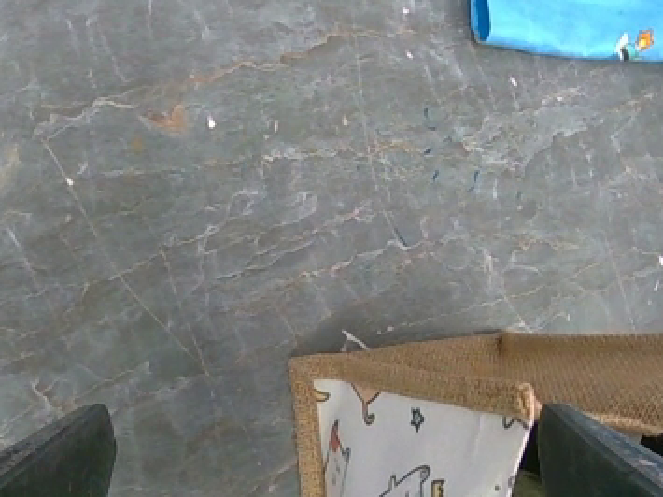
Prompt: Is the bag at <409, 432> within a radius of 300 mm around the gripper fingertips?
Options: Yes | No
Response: Yes

